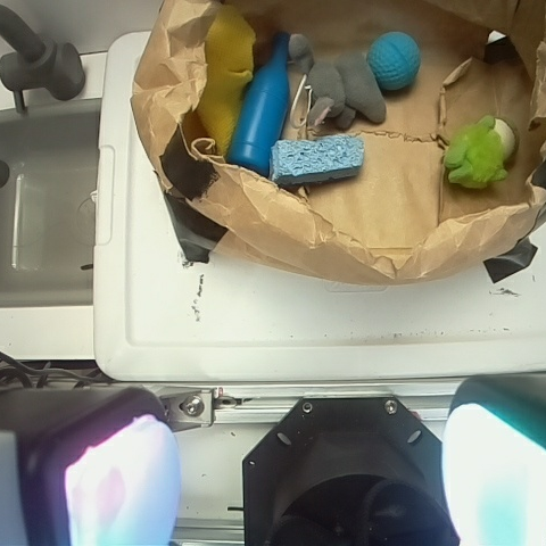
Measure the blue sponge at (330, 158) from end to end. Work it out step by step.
Physical span ≈ 6.7 cm
Edge pixels: (271, 164), (363, 156)
Span in the image = √((363 − 271)² + (164 − 156)²) = 92 px
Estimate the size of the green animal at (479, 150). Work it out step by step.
Physical span ≈ 5.5 cm
Edge pixels: (469, 188), (489, 115)
Span in the image = √((489 − 469)² + (188 − 115)²) = 76 px
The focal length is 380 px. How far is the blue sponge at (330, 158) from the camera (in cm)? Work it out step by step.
Distance = focal length × physical span / span in the image = 380 × 6.7 / 92 = 27.7 cm
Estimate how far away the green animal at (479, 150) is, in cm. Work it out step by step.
Distance = focal length × physical span / span in the image = 380 × 5.5 / 76 = 27.5 cm
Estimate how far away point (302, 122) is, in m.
0.281
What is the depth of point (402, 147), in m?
0.292
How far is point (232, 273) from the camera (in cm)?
29.2
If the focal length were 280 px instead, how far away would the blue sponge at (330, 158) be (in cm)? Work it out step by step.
Distance = focal length × physical span / span in the image = 280 × 6.7 / 92 = 20.4 cm
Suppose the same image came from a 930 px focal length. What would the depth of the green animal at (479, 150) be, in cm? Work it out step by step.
Distance = focal length × physical span / span in the image = 930 × 5.5 / 76 = 67.3 cm
